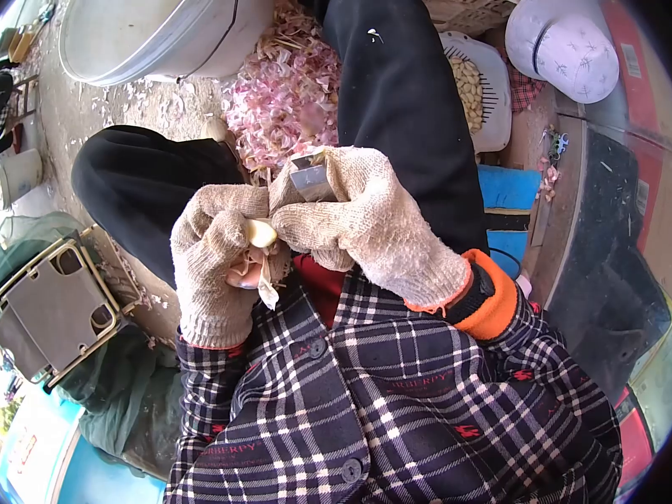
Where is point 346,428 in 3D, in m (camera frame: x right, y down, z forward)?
(0.008, 0.095, 0.117)

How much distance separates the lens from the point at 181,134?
21.52 inches

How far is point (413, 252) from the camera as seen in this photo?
0.140 meters

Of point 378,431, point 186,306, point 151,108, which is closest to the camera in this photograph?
point 378,431

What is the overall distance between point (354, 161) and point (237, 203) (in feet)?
0.235

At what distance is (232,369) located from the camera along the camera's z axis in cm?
21.4

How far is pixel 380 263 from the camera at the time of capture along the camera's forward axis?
0.457ft

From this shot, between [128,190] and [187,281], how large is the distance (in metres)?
0.156

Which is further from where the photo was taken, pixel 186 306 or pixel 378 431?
pixel 186 306

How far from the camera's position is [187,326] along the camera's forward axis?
0.177 metres

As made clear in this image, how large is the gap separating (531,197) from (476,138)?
206 mm

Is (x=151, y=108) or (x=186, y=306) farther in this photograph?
(x=151, y=108)

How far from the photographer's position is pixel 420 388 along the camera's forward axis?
0.486 feet

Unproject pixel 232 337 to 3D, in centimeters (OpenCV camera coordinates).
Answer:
(-8.7, 7.3, 19.9)

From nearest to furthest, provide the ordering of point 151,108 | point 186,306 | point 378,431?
point 378,431 → point 186,306 → point 151,108

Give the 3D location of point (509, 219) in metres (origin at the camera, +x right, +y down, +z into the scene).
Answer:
(0.360, -0.068, 0.445)

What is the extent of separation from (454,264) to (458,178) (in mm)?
115

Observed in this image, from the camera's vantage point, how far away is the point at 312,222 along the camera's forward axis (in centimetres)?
14.3

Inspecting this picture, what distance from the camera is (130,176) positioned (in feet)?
0.670

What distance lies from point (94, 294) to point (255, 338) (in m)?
1.148

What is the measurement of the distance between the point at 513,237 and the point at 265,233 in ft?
1.782

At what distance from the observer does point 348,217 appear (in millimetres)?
128
